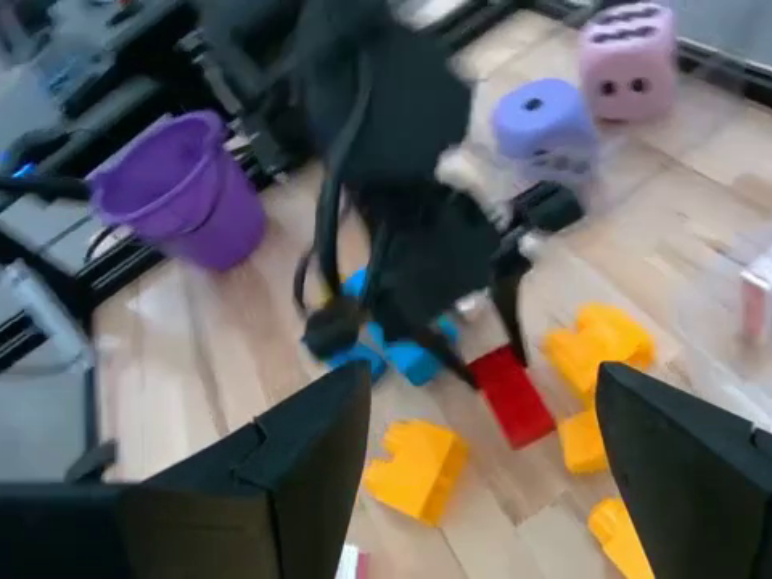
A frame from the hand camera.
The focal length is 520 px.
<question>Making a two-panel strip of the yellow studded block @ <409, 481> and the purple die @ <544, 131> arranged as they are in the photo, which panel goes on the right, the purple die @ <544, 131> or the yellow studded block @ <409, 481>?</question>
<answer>the purple die</answer>
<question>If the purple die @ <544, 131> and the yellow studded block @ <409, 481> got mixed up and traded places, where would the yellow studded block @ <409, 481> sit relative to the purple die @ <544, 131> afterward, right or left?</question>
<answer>right</answer>
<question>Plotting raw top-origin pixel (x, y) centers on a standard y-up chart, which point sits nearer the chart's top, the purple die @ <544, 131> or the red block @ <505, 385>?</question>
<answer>the red block</answer>
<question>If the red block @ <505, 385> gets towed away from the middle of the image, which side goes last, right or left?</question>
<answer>left</answer>
